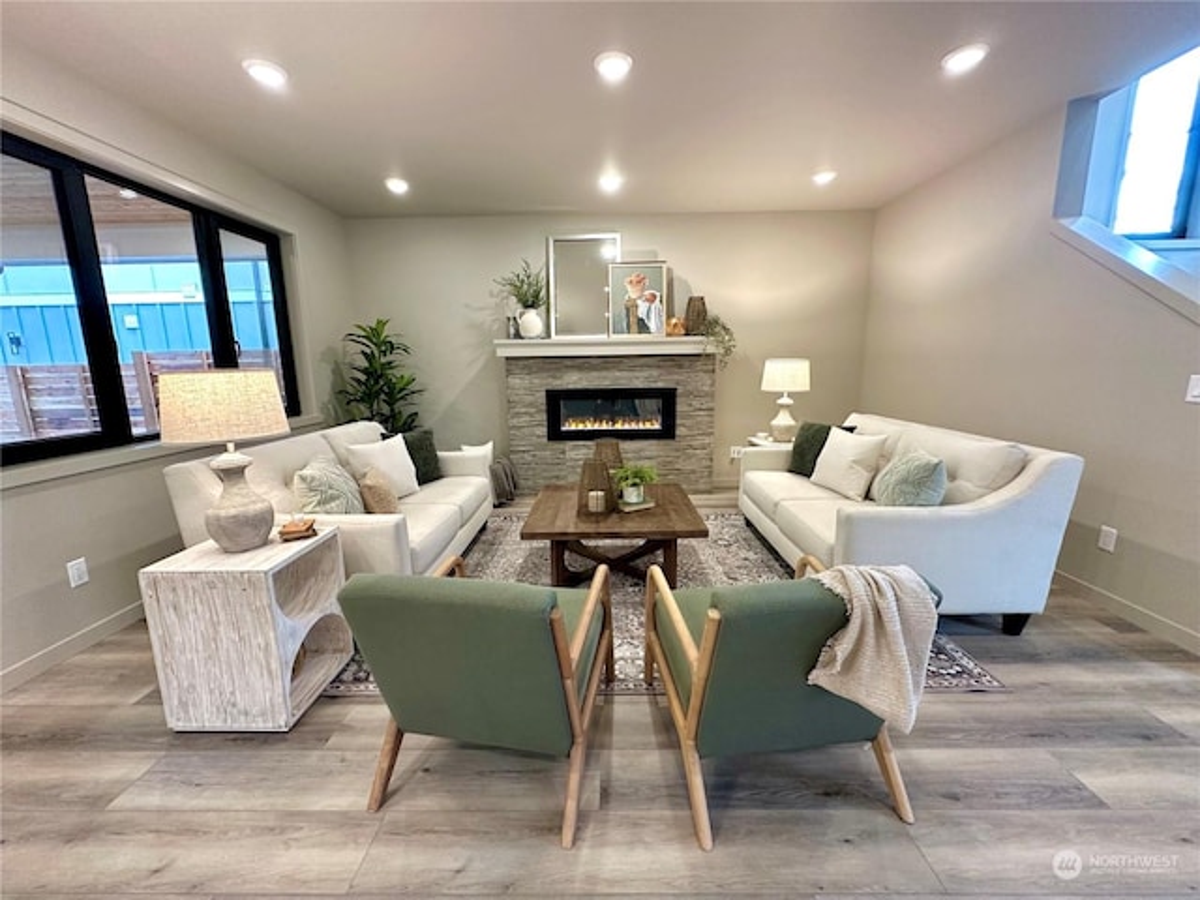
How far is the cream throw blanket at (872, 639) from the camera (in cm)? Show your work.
Endpoints: (901, 564), (901, 734)
Real size ≈ 38.4 cm
Size in the image = 734 - 564 = 170 px
Focal length ≈ 470 px
Depth = focal length * real size / size in the image = 470 * 38.4 / 170 = 106.2 cm
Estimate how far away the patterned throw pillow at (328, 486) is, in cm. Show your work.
Endpoints: (291, 487), (359, 487)
Real size ≈ 33.4 cm
Size in the image = 359 - 291 = 68 px
Depth = focal length * real size / size in the image = 470 * 33.4 / 68 = 230.9 cm
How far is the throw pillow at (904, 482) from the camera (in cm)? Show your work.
Endpoints: (872, 483), (948, 483)
Real size ≈ 36.6 cm
Size in the image = 948 - 872 = 76 px
Depth = focal length * real size / size in the image = 470 * 36.6 / 76 = 226.3 cm
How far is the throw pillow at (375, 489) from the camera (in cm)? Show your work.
Endpoints: (377, 470), (377, 514)
Real size ≈ 23.5 cm
Size in the image = 514 - 470 = 44 px
Depth = focal length * real size / size in the image = 470 * 23.5 / 44 = 251.0 cm
